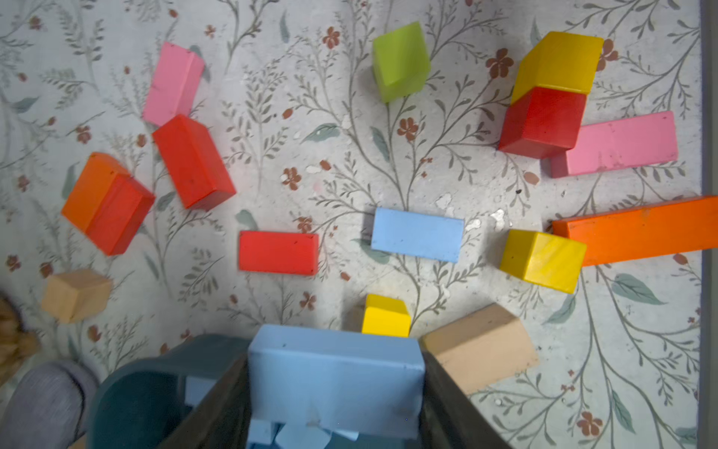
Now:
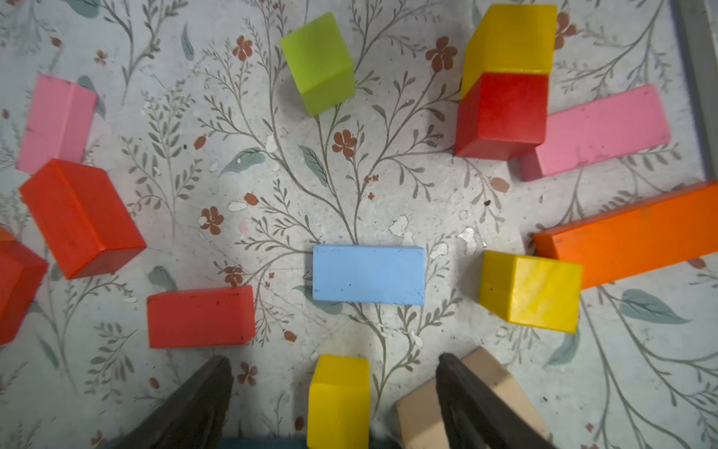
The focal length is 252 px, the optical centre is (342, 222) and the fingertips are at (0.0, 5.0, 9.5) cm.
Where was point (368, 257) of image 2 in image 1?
[418, 221]
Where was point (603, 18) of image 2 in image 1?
[642, 49]
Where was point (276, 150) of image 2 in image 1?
[350, 127]
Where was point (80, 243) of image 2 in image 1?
[198, 182]
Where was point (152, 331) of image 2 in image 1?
[240, 257]
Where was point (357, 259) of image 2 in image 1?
[410, 221]
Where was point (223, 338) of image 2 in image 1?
[297, 268]
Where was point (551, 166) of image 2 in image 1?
[576, 168]
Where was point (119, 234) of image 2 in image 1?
[220, 179]
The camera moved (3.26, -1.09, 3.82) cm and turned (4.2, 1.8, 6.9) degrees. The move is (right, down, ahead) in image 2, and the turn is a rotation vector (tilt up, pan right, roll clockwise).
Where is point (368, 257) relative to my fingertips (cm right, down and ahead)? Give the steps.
Match in image 1: (418, 221)
Lens distortion: small
Without the rotation = (418, 221) rotated by (-4.2, -1.8, -6.9) degrees = (410, 231)
Parallax in x = 410 - 368 = 42 px
Pixels from centre = 410 - 342 = 68 px
Depth = (focal length * move right - pixels from centre * move ahead) / parallax = (252 * 3.26 - 68 * 3.82) / 42 = (821.52 - 259.76) / 42 = 561.76 / 42 = 13.4 cm
Right of the camera = (x - centre x) * depth / focal length = (368 - 342) * 13.4 / 252 = 1.4 cm
Down from the camera = (y - centre y) * depth / focal length = (257 - 222) * 13.4 / 252 = 1.9 cm
Offset = (right, down, depth) - fingertips = (1.4, 1.9, 13.4) - (0.0, 5.0, 9.5) = (1.4, -3.1, 3.9) cm
Would the fingertips close on that exact spot? no
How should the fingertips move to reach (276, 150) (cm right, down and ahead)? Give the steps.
Match in image 1: (350, 127)
Lens distortion: small
Without the rotation = (350, 127) rotated by (-4.2, -1.8, -6.9) degrees = (332, 148)
Parallax in x = 332 - 276 = 56 px
Pixels from centre = 332 - 342 = -10 px
Depth = (focal length * move right - pixels from centre * move ahead) / parallax = (252 * 3.26 - (-10) * 3.82) / 56 = (821.52 - (-38.2)) / 56 = 859.72 / 56 = 15.4 cm
Right of the camera ~ -4.0 cm
Down from the camera ~ -4.1 cm
Offset = (right, down, depth) - fingertips = (-4.0, -4.1, 15.4) - (0.0, 5.0, 9.5) = (-4.0, -9.1, 5.9) cm
Would the fingertips close on that exact spot? no
